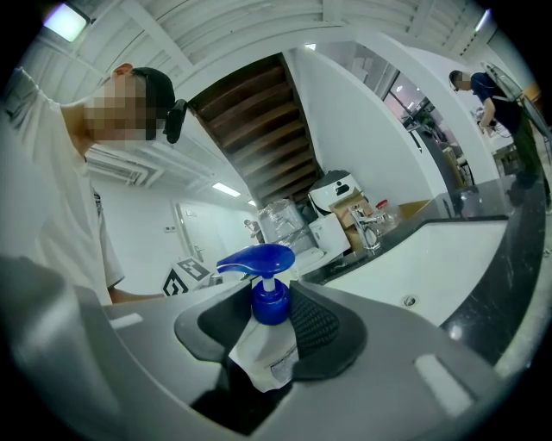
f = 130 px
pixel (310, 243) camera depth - 1.4 m
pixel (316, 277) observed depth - 0.4 m
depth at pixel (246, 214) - 4.9 m
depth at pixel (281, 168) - 2.1 m
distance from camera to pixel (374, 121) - 0.7 m
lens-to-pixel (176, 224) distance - 1.9 m
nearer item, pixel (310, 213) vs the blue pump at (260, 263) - the blue pump at (260, 263)
